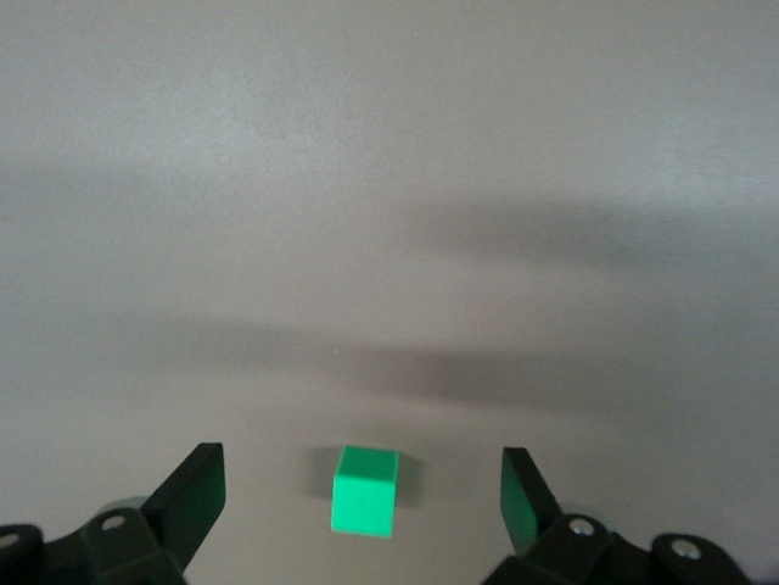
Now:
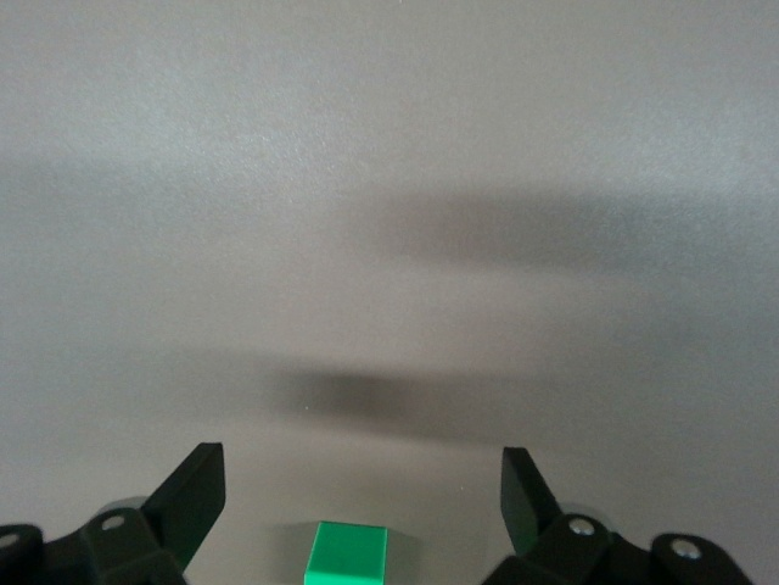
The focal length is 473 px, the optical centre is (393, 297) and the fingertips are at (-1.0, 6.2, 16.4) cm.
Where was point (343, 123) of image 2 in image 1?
[370, 127]
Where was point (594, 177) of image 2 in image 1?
[598, 187]
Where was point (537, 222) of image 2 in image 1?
[545, 227]
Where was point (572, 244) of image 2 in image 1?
[578, 245]
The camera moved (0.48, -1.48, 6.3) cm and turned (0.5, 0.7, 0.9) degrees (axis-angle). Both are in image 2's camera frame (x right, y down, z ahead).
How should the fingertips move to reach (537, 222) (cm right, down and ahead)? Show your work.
Same point in image 1: (545, 227)
Lens distortion: small
Without the rotation = (545, 227) rotated by (-0.5, -0.7, -0.9) degrees = (537, 229)
Shift in y = 229 - 222 = 7 px, too small to triangulate
Depth by eye ≈ 19.7 cm
Right of the camera = (x - centre x) * depth / focal length = (537 - 393) * 19.7 / 473 = 6.0 cm
Down from the camera = (y - centre y) * depth / focal length = (222 - 297) * 19.7 / 473 = -3.1 cm
Offset = (right, down, depth) - fingertips = (6.0, -3.1, 19.7) - (-1.0, 6.2, 16.4) = (7.0, -9.3, 3.3) cm
Between the fingers? no
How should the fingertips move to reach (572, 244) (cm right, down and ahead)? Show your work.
Same point in image 1: (578, 245)
Lens distortion: small
Without the rotation = (578, 245) rotated by (-0.5, -0.7, -0.9) degrees = (570, 247)
Shift in y = 247 - 244 = 3 px, too small to triangulate
Depth by eye ≈ 19.9 cm
Right of the camera = (x - centre x) * depth / focal length = (572 - 393) * 19.9 / 473 = 7.5 cm
Down from the camera = (y - centre y) * depth / focal length = (244 - 297) * 19.9 / 473 = -2.2 cm
Offset = (right, down, depth) - fingertips = (7.5, -2.2, 19.9) - (-1.0, 6.2, 16.4) = (8.5, -8.4, 3.5) cm
Between the fingers? no
